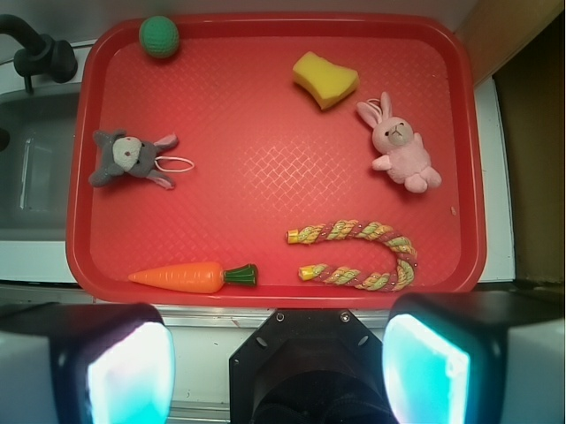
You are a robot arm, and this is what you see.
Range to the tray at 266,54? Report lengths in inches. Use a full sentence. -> From where the picture was taken, the tray at 266,54 is about 12.8 in away.
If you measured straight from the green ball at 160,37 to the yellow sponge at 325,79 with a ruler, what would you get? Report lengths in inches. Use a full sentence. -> A string stretched from the green ball at 160,37 to the yellow sponge at 325,79 would measure 7.2 in.
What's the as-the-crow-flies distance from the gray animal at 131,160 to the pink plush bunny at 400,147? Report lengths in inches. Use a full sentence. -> Measured point to point, the gray animal at 131,160 and the pink plush bunny at 400,147 are 10.4 in apart.
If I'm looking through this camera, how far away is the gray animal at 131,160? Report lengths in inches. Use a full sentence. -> Relative to the camera, the gray animal at 131,160 sits at a depth of 10.9 in.
